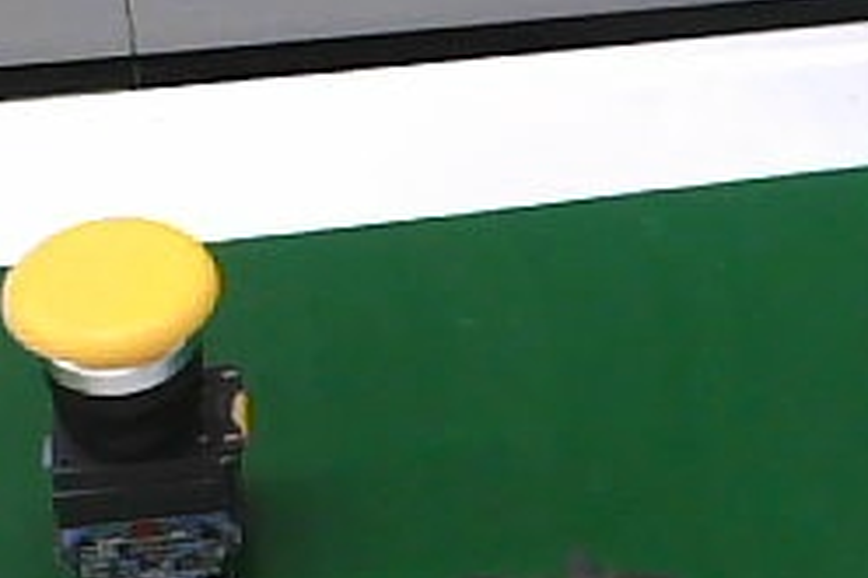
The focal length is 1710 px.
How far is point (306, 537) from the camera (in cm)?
36.3
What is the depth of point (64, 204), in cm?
55.9
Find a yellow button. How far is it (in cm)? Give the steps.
Location: (117, 289)
Edge pixels: (1, 292), (218, 292)
Apparent size = 218 − 1 = 217 px
Real size ≈ 3.8 cm
Distance from the camera = focal length × real size / apparent size = 1710 × 3.8 / 217 = 29.9 cm
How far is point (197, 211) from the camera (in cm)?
55.9
